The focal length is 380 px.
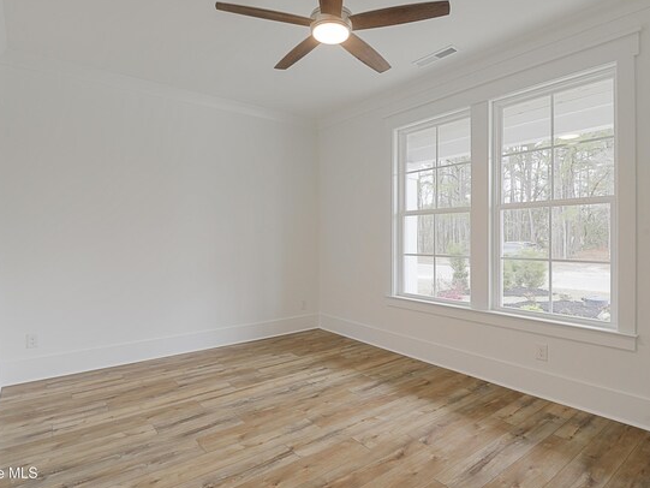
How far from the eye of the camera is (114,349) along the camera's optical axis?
3.65 m

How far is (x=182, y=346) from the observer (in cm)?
406

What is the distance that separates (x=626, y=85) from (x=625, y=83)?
2 centimetres

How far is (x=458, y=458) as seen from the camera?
7.25 feet

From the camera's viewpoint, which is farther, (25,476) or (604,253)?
(604,253)

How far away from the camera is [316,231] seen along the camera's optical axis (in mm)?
5216

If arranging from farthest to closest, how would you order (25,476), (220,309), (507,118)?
1. (220,309)
2. (507,118)
3. (25,476)

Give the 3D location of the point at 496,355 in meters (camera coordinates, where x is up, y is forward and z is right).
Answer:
(-0.94, 3.31, 1.45)

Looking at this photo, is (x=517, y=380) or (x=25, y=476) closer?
(x=25, y=476)

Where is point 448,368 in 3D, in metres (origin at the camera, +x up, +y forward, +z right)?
(-1.16, 3.65, 1.15)

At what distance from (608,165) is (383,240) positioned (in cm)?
211

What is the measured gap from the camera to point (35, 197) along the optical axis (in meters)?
3.25

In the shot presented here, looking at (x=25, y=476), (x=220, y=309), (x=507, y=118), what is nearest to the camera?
(x=25, y=476)

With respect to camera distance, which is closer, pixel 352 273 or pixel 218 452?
pixel 218 452

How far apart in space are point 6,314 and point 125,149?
1.76m

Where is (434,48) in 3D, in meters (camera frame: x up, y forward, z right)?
(1.62, 3.21, 0.91)

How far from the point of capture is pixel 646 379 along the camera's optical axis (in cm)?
255

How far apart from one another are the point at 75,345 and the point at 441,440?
3.19m

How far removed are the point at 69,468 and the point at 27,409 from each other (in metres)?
1.02

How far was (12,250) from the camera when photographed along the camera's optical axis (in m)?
3.15

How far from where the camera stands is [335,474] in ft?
6.70

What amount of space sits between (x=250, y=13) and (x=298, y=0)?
54 cm

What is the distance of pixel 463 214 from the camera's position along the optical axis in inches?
144
